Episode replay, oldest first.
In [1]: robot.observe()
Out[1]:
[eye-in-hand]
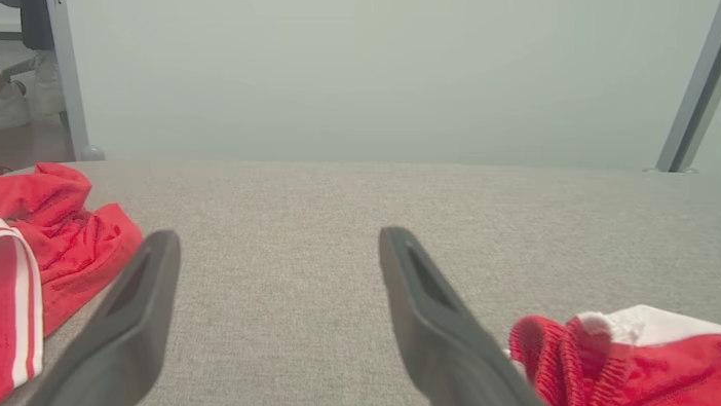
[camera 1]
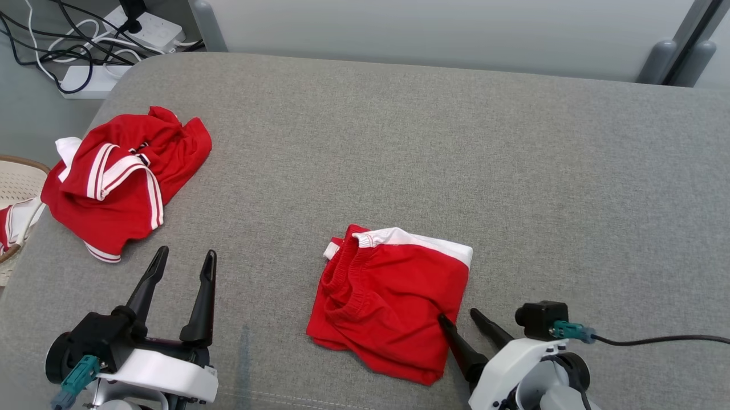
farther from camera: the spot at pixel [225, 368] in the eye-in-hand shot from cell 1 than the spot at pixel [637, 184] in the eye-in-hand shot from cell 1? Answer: No
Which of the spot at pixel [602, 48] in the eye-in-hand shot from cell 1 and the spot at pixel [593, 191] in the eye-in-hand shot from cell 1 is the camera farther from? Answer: The spot at pixel [602, 48] in the eye-in-hand shot from cell 1
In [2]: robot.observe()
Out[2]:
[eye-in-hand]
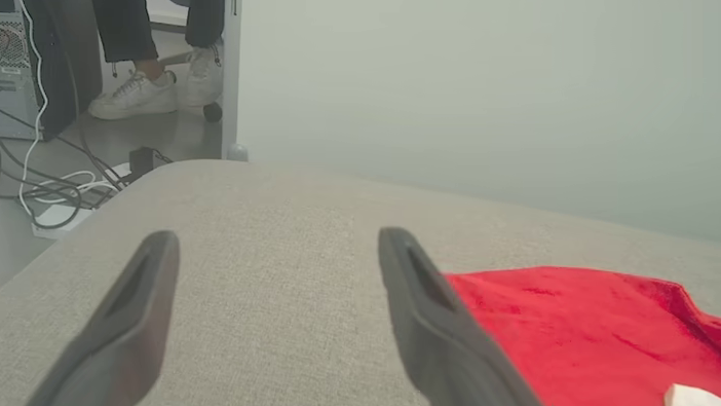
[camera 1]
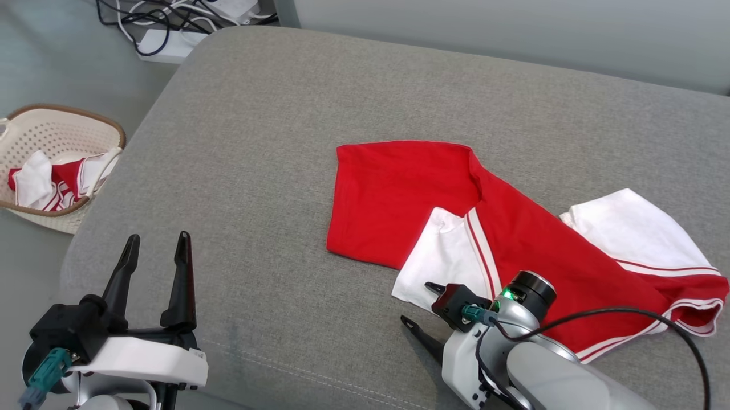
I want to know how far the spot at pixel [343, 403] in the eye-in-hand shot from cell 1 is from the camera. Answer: 10.0 inches
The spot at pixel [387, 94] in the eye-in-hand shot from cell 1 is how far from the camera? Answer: 32.1 inches
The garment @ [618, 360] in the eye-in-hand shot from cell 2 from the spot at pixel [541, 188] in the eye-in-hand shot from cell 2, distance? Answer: 22.3 inches
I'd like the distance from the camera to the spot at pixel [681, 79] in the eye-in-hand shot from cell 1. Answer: 33.7 inches
